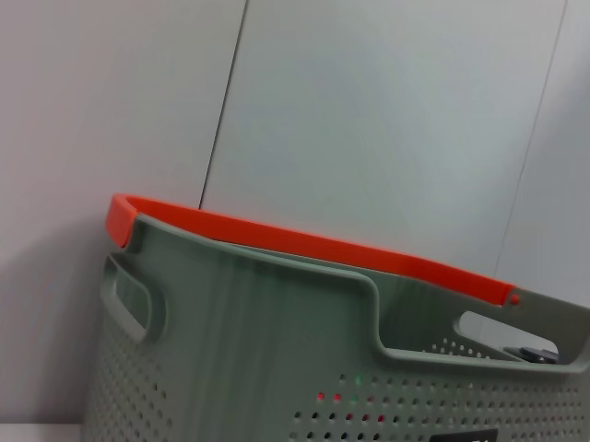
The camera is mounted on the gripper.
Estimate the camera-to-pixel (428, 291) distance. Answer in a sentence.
Measured from the camera, pixel (428, 291) is 0.605 m away.
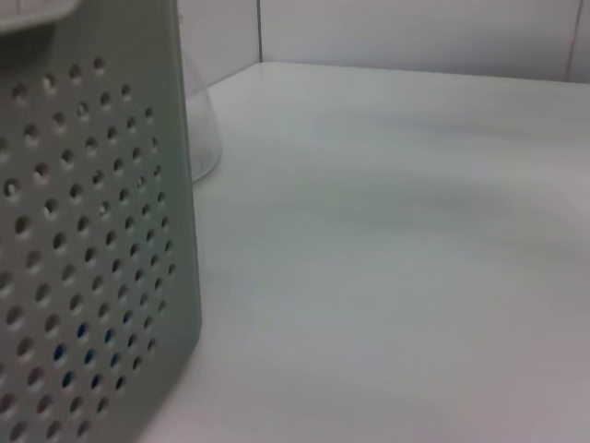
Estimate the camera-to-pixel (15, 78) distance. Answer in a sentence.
Measured from the camera, pixel (15, 78) is 0.132 m away.
